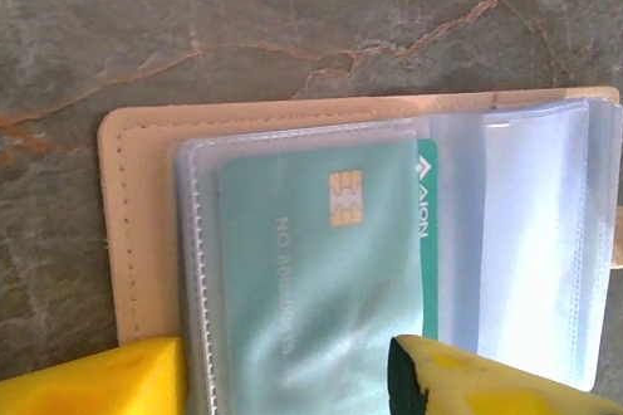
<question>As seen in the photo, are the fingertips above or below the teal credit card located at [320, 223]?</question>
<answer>Below.</answer>
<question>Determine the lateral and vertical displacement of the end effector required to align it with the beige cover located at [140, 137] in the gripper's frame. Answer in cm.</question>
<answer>2.5 cm left and 4.0 cm up.</answer>
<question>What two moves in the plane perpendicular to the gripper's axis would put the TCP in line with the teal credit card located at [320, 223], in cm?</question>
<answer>0.8 cm right and 2.2 cm up.</answer>
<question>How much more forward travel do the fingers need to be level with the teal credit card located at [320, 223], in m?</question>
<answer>0.015 m.</answer>
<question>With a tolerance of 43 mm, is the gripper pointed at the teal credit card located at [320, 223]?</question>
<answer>Yep.</answer>
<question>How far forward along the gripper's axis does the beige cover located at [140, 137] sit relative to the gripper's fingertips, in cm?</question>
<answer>1.4 cm.</answer>
